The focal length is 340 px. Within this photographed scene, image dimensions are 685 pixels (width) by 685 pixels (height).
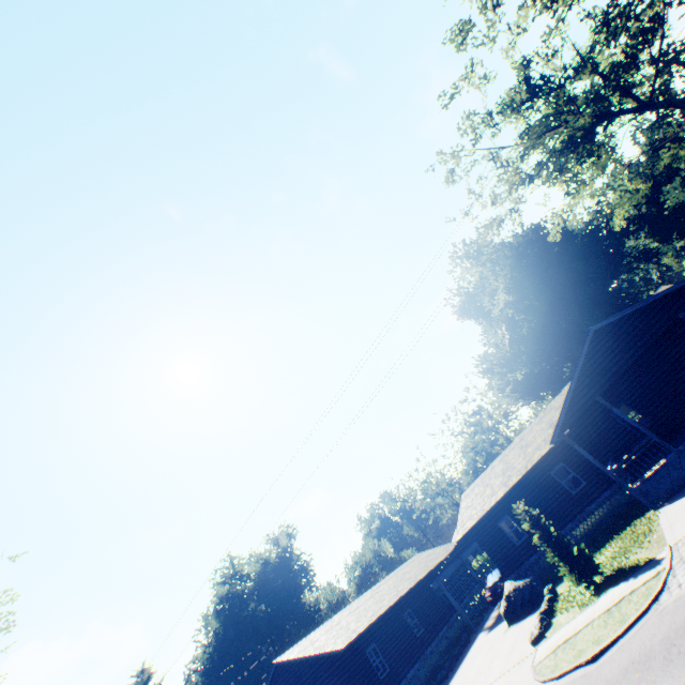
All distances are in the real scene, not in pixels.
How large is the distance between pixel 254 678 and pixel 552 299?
252ft

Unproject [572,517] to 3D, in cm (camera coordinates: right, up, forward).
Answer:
(1388, -1058, 2070)

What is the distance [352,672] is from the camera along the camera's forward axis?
20.7 metres

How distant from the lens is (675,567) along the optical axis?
966cm

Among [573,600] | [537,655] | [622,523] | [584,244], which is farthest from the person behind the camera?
[584,244]

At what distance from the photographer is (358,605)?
28266 mm

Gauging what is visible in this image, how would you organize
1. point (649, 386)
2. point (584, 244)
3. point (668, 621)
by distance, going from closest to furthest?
point (668, 621)
point (649, 386)
point (584, 244)

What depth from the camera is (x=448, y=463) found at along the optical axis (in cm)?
7281

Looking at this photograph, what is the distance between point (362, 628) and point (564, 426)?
1788cm

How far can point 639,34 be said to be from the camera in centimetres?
1311

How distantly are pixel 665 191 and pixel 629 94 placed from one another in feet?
132

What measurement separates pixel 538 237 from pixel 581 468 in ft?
106

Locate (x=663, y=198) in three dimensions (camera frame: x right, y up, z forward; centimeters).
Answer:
(4539, 2039, 4850)

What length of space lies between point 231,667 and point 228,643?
347cm

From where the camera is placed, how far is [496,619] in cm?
2178

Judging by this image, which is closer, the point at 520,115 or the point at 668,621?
the point at 668,621

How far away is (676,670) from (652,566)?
5.20 m

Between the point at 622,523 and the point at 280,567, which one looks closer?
the point at 622,523

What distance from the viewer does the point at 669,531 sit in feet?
39.8

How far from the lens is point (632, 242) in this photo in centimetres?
5284

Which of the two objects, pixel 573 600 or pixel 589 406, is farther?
pixel 589 406

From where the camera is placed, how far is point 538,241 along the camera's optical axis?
1676 inches

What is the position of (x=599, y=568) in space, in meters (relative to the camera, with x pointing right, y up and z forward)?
(10.72, -9.43, 14.27)
